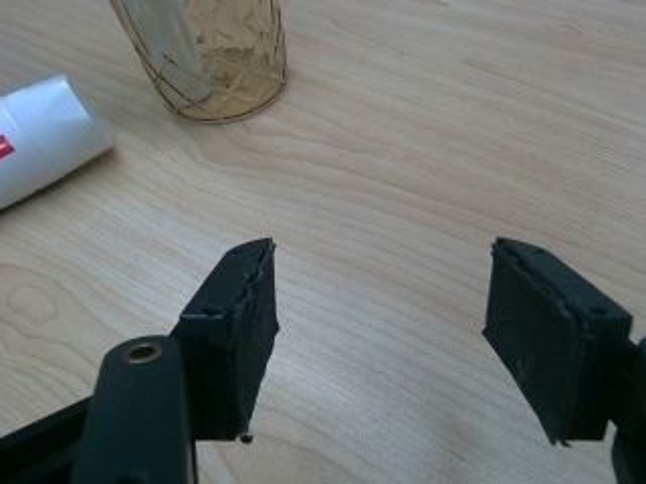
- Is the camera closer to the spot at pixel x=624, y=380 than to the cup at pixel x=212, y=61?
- yep
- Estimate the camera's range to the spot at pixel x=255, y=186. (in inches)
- 7.9 in
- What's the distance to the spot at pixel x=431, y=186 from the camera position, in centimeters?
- 19.1 cm
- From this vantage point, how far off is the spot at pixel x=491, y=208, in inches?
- 7.1 in
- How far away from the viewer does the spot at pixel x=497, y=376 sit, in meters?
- 0.142 m
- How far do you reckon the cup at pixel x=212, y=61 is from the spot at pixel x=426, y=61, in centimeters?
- 11.8 cm
